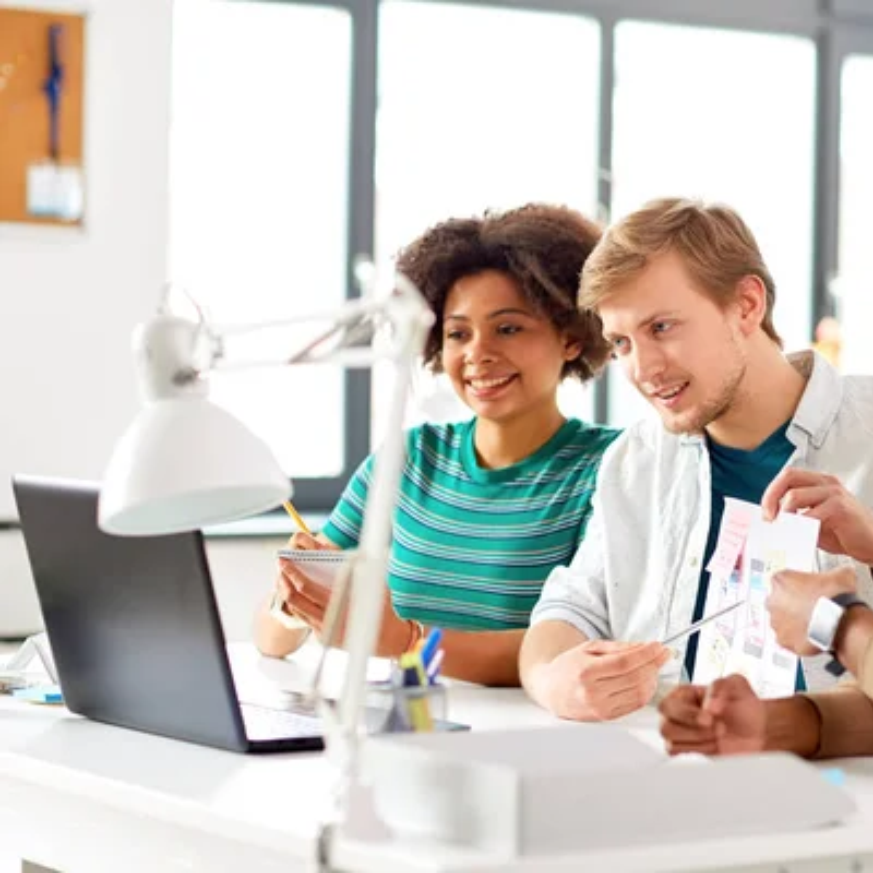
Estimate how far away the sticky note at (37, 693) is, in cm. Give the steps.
Opposite edges: (12, 693), (62, 695)
Actual size parallel to the image plane ≈ 6.5 cm
Size in pixels = √((62 - 12)² + (695 - 693)²) = 50 px
Focal length ≈ 1880 px
Depth = focal length × actual size / size in pixels = 1880 × 6.5 / 50 = 244.4 cm
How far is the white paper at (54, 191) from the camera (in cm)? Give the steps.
Opposite edges: (54, 162), (54, 218)
Actual size parallel to the image plane ≈ 12.9 cm
Size in pixels = 218 - 162 = 56 px
Depth = focal length × actual size / size in pixels = 1880 × 12.9 / 56 = 433.1 cm
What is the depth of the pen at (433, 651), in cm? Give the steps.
Opposite edges: (433, 628), (428, 673)
Actual size parallel to the image plane ≈ 4.4 cm
Size in pixels = √((433 - 428)² + (673 - 628)²) = 45 px
Depth = focal length × actual size / size in pixels = 1880 × 4.4 / 45 = 183.8 cm
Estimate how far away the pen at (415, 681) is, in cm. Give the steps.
Opposite edges: (409, 652), (422, 732)
Actual size parallel to the image plane ≈ 7.7 cm
Size in pixels = √((422 - 409)² + (732 - 652)²) = 81 px
Depth = focal length × actual size / size in pixels = 1880 × 7.7 / 81 = 178.7 cm
